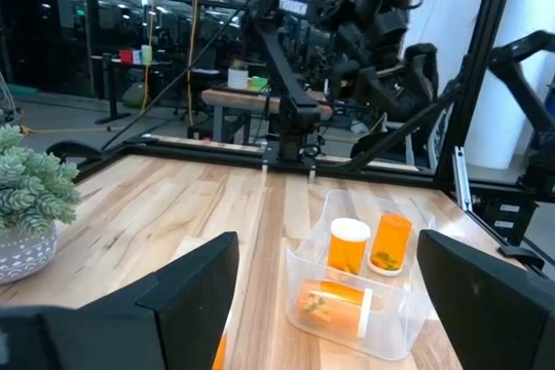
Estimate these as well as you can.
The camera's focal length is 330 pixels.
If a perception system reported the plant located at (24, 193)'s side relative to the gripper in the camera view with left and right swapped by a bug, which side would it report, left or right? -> right
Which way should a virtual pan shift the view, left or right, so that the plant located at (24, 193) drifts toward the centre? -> left
